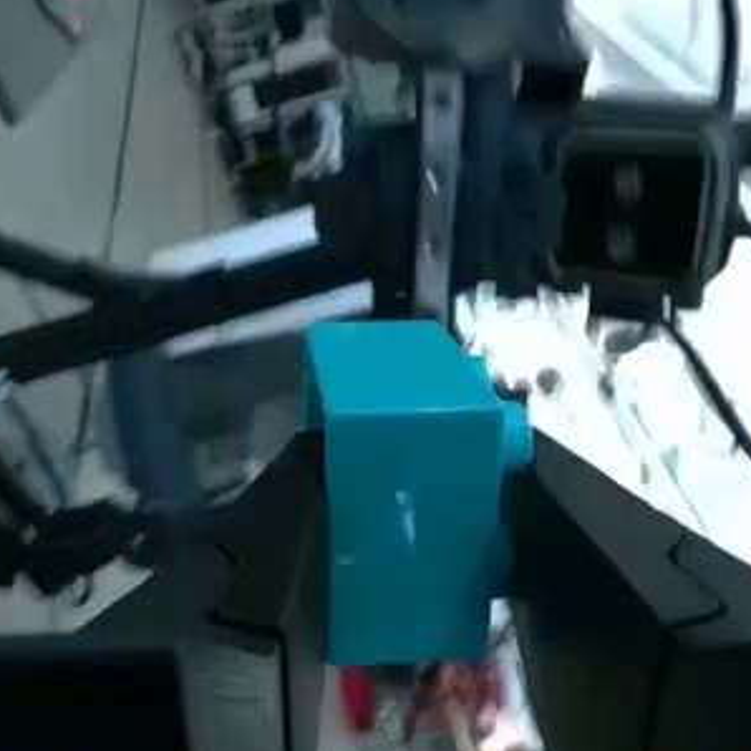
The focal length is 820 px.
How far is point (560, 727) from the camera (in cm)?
7.9
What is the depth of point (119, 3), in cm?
525.9
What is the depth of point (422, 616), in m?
0.091
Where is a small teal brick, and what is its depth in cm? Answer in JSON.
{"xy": [407, 490], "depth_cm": 8.8}
